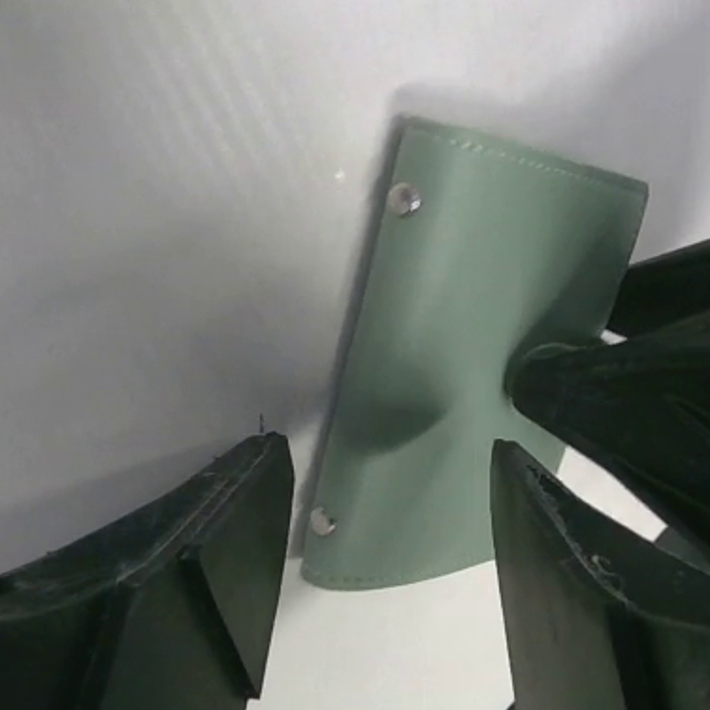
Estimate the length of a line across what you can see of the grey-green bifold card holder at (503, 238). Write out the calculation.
Physical span ≈ 10.6 cm
Edge pixels: (422, 579), (527, 149)
Apparent span = √((527 − 422)² + (579 − 149)²) = 443 px
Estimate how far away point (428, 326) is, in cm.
15.5
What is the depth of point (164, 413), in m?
0.14
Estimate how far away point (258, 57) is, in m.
0.12
